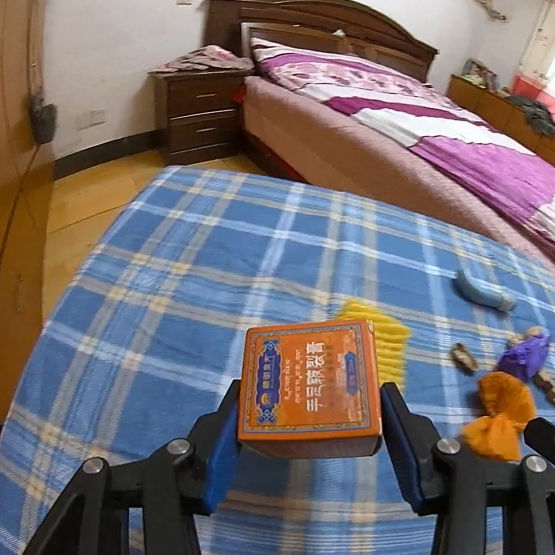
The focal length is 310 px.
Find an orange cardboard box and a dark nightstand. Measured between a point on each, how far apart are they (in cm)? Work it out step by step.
Orange cardboard box: pixel (309, 401), depth ~ 9.9 cm
Dark nightstand: pixel (197, 117), depth ~ 121.6 cm
Difference across the image ~ 114.3 cm
Depth difference = 121.6 - 9.9 = 111.7 cm
Straight-line distance = sqrt(difference across the image**2 + depth difference**2) = sqrt(114.3**2 + 111.7**2) = 159.8 cm
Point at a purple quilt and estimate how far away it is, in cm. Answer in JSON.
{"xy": [389, 102], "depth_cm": 121.0}
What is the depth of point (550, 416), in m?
0.20
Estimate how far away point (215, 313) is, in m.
0.20
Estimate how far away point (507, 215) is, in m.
0.67
